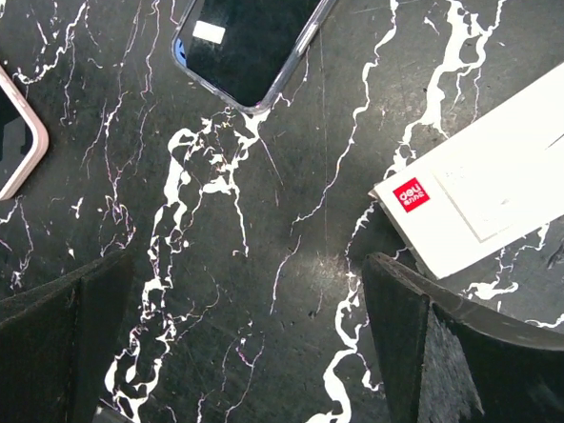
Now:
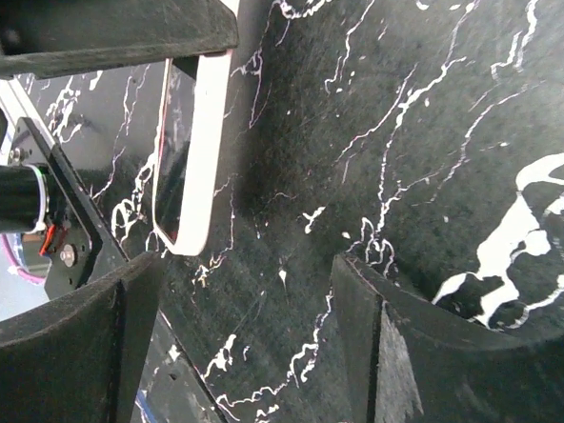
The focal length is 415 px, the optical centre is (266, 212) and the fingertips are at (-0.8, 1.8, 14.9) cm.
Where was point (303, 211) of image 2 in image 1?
[71, 204]
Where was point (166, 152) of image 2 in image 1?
out of view
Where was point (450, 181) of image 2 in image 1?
[140, 159]
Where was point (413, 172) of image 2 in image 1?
[122, 160]
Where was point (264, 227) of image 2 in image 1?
[50, 225]
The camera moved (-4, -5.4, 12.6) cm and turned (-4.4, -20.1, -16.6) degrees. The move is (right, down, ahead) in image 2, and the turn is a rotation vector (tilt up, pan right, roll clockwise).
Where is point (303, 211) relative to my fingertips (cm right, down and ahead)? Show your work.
Match in image 1: (71, 204)
Lens distortion: small
With the camera's turn undone = (71, 204) rotated by (4.4, 20.1, 16.6) degrees = (240, 143)
Shift in y = 143 - 211 = -68 px
Pixels from centre = 143 - 212 = -69 px
Depth = (focal length · move down - pixels from centre · move ahead) / shift = (415 · (-5.4) - (-69) · 12.6) / (-68) = (-2241 - (-869.4)) / (-68) = -1371.6 / (-68) = 20.2 cm
Right of the camera = (x - centre x) · depth / focal length = (303 - 266) · 20.2 / 415 = 1.8 cm
Down from the camera = (y - centre y) · depth / focal length = (211 - 212) · 20.2 / 415 = 0.0 cm
From the fingertips = (right, down, depth) - fingertips = (1.8, 0.0, 20.2) - (-0.8, 1.8, 14.9) = (2.6, -1.8, 5.3) cm
Would the fingertips close on that exact spot? no
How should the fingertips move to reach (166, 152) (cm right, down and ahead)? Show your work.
Match in image 1: out of view, so can't triangulate
Depth by eye ≈ 18.1 cm
Right of the camera = (x - centre x) · depth / focal length = (166 - 266) · 18.1 / 415 = -4.4 cm
Down from the camera = (y - centre y) · depth / focal length = (152 - 212) · 18.1 / 415 = -2.6 cm
From the fingertips = (right, down, depth) - fingertips = (-4.4, -2.6, 18.1) - (-0.8, 1.8, 14.9) = (-3.6, -4.4, 3.2) cm
Would the fingertips close on that exact spot? no
